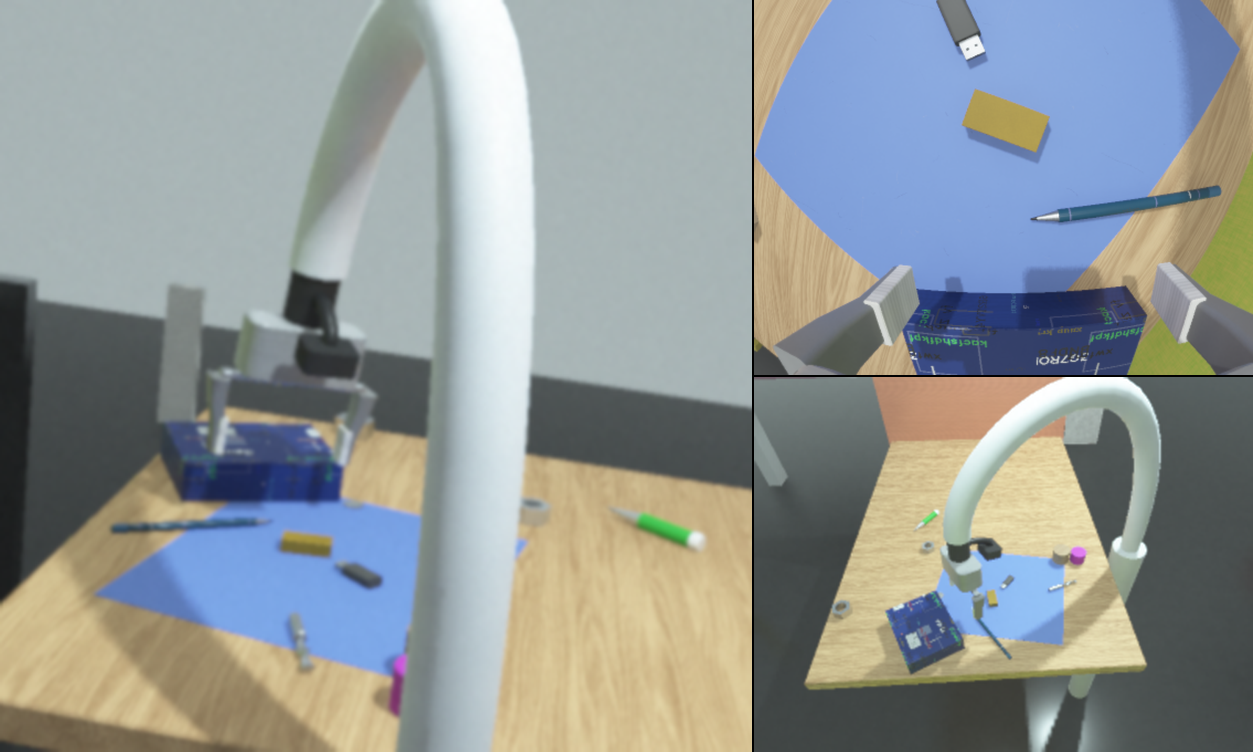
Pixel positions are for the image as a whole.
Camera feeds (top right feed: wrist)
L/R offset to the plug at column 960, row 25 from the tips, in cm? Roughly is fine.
Best guess: 4 centimeters left.
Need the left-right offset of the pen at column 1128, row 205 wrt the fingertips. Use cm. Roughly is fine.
6 centimeters right.
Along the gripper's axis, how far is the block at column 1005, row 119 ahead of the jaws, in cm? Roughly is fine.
5 centimeters forward.
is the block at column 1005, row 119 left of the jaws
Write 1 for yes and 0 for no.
1
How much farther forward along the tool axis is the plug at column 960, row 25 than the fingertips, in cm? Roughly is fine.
4 centimeters along the approach axis.
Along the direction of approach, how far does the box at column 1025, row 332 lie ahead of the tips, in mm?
About 23 millimeters, forward only.
